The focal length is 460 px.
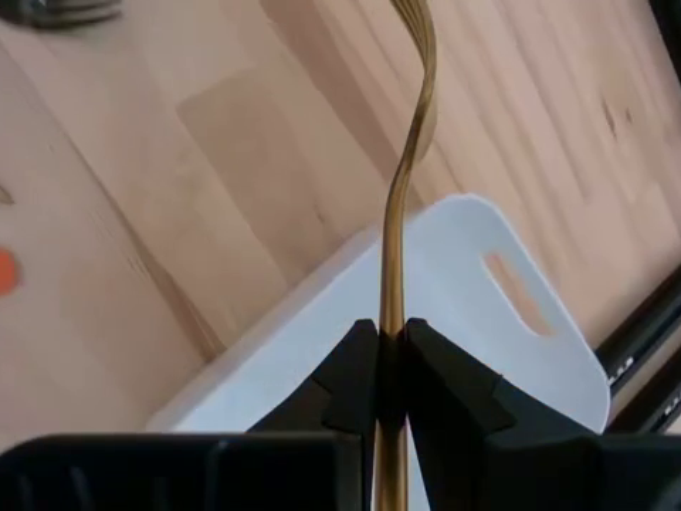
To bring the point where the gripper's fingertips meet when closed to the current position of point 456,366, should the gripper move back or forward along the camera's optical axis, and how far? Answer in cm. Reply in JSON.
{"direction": "back", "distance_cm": 2.9}

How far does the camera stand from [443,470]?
0.079 m

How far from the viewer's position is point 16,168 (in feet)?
0.662

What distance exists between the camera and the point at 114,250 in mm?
216

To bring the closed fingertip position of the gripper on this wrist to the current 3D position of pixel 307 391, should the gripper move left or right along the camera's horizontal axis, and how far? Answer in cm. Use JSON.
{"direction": "left", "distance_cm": 1.8}

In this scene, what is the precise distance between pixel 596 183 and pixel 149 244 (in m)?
0.296

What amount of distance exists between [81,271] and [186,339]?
0.056 meters

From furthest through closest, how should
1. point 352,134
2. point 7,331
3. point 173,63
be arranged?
point 352,134
point 173,63
point 7,331

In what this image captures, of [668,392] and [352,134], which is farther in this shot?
[668,392]

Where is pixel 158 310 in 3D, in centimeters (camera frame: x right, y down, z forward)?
(-8.7, 2.6, 22.2)

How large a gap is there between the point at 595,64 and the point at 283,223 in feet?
0.840

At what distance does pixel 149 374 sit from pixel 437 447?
0.583ft

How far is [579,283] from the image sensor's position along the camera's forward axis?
31.9 cm

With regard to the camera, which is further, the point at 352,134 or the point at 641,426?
the point at 641,426

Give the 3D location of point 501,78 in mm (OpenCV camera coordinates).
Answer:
(104, -114, 294)

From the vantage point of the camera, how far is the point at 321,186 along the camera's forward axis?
0.251 m

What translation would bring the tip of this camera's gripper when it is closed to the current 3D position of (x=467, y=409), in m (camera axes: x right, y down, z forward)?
(0.005, 0.004, -0.042)

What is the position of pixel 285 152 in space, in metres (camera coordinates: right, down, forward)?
(-0.029, -0.054, 0.244)

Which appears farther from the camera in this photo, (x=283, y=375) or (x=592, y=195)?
(x=592, y=195)

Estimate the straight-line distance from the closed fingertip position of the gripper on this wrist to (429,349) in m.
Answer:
0.020

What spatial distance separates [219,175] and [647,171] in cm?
31.5

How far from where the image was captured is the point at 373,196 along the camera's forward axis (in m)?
0.262

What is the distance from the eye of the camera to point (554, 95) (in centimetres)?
31.0

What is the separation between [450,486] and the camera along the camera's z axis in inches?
2.98

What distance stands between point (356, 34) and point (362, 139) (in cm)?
5.9

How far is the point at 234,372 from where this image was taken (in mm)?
231

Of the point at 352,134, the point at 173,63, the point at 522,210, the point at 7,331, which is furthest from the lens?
the point at 522,210
